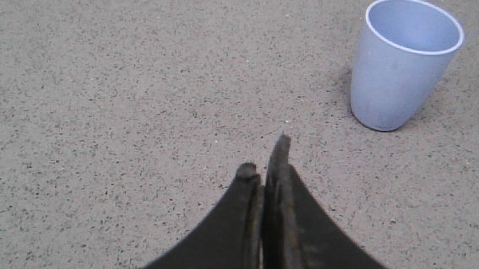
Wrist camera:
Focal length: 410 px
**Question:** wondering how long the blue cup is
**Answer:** The longest side of the blue cup is approximately 0.118 m.

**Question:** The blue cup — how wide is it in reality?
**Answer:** The blue cup has a width of 0.072 m.

